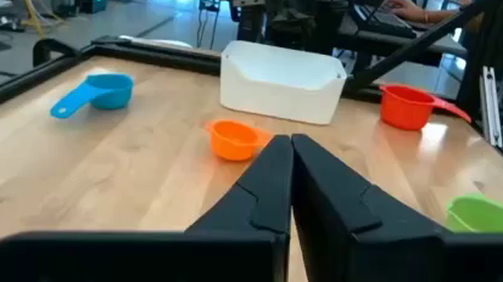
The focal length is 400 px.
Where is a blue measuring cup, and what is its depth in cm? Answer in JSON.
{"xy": [102, 90], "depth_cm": 53.4}
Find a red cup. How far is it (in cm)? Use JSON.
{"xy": [409, 103], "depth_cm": 63.1}
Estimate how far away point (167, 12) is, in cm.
481.5
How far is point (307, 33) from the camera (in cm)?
72.4
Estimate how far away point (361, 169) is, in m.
0.500
